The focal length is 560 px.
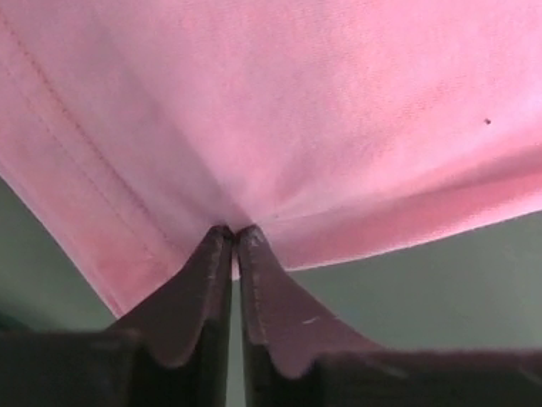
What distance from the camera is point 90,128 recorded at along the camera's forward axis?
0.417 ft

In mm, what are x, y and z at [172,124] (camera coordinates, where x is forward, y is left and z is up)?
(125, 22, 18)

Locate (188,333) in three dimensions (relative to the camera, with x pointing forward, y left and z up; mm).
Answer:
(80, 12, -19)

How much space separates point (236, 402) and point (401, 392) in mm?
190

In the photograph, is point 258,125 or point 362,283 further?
point 362,283

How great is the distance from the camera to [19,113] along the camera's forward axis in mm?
122

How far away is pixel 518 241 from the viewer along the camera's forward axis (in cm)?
15.2

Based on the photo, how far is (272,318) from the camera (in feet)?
0.29

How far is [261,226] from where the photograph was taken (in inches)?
5.69

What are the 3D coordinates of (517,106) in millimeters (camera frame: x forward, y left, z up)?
(120, -52, 21)

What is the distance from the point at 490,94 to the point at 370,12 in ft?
0.11

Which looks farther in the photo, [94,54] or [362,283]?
[362,283]

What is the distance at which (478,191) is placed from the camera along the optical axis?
138 mm

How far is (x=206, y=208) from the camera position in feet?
0.46

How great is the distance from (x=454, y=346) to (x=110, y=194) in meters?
0.12

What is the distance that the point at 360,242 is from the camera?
14.7 centimetres

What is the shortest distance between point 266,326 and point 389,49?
6.2 cm

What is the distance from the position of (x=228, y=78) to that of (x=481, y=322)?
11.4cm

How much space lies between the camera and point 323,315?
0.294 ft

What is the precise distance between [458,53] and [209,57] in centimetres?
5.1

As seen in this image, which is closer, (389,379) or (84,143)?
(389,379)

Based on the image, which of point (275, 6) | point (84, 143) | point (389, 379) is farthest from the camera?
point (84, 143)

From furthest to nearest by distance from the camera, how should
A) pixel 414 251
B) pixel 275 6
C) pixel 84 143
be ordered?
1. pixel 414 251
2. pixel 84 143
3. pixel 275 6
